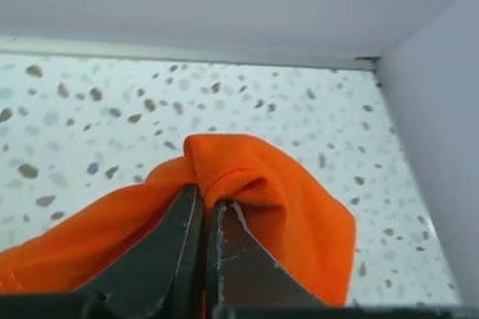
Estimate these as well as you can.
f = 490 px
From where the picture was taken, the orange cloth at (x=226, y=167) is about 5.2 inches away.
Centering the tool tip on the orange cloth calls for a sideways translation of 0.2 inches right.
